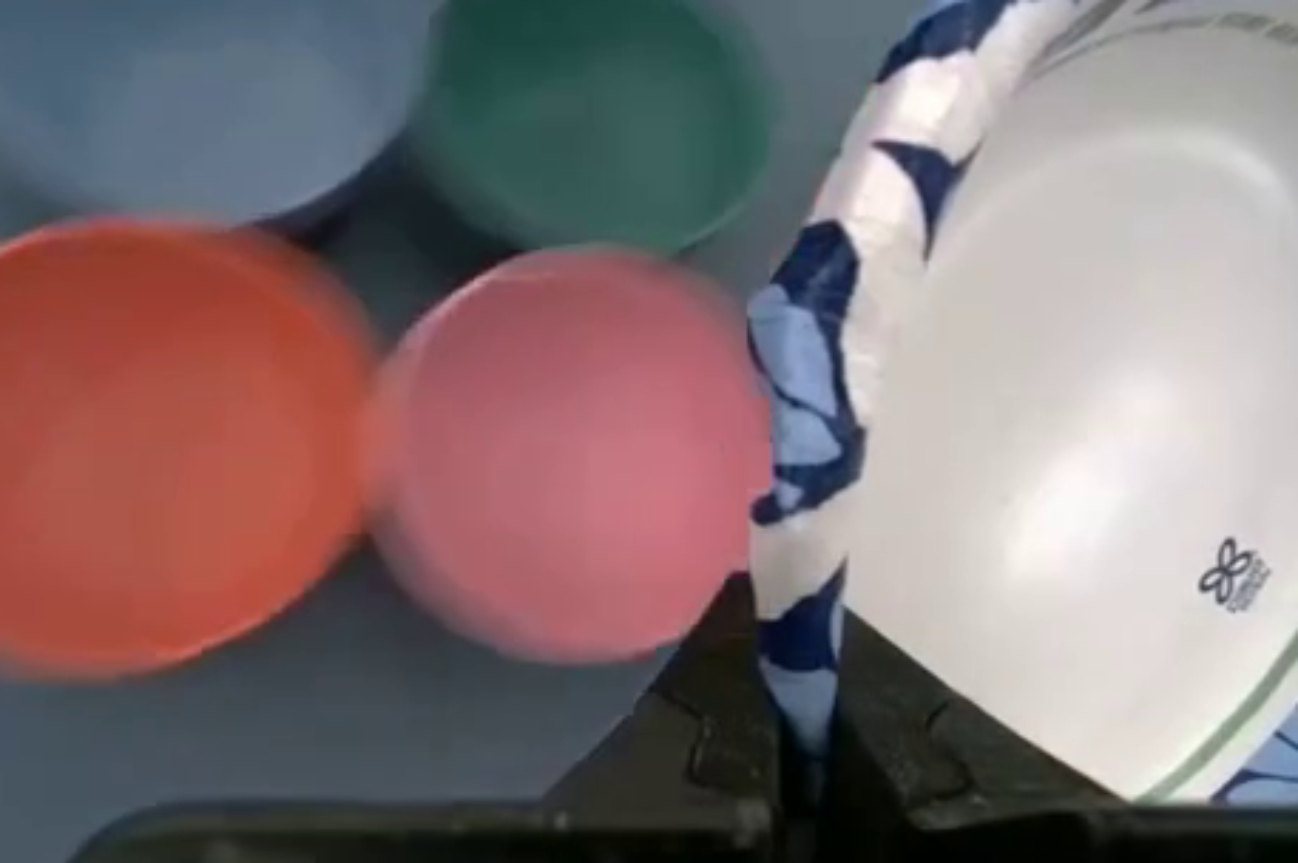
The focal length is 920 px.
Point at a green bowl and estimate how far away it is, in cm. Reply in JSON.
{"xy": [595, 126], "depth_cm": 44.7}
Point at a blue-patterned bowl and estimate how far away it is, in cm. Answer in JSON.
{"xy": [1194, 245], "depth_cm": 16.6}
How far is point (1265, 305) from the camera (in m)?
0.173
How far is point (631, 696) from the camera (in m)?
0.396
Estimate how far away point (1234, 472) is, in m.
0.179
